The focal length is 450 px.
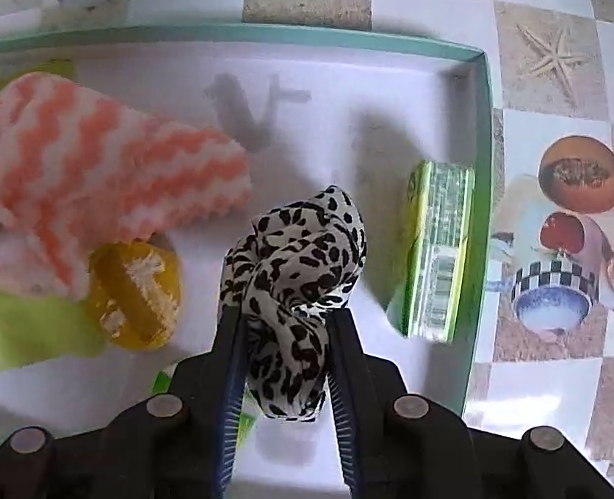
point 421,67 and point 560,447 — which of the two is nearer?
point 560,447

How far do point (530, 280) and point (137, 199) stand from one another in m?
0.182

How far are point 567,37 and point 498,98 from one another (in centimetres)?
6.2

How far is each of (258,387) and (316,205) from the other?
0.064 metres

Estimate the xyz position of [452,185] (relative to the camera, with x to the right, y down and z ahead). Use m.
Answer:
(0.052, -0.022, 0.155)

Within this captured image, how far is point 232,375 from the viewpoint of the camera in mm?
95

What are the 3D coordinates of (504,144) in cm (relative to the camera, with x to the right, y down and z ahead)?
(9.8, -4.9, 20.2)

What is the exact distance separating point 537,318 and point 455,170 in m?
0.101

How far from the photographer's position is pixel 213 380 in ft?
0.299

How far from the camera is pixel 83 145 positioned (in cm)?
13.5

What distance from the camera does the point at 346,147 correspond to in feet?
0.671

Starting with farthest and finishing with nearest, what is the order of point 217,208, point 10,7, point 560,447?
point 10,7 > point 217,208 > point 560,447

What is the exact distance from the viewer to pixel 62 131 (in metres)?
0.129

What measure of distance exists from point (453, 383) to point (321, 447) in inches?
2.80

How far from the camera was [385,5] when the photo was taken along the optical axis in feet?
0.668

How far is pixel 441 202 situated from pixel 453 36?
0.105 meters

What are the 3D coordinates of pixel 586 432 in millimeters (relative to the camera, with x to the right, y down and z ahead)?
(155, 105, 201)

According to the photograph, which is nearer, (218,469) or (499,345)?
(218,469)

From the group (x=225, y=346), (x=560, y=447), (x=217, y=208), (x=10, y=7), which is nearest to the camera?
(x=560, y=447)

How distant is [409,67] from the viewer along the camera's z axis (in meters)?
0.199

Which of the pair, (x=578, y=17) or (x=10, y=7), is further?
(x=10, y=7)

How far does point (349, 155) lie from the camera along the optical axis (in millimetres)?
205

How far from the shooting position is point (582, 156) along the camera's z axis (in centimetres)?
19.9
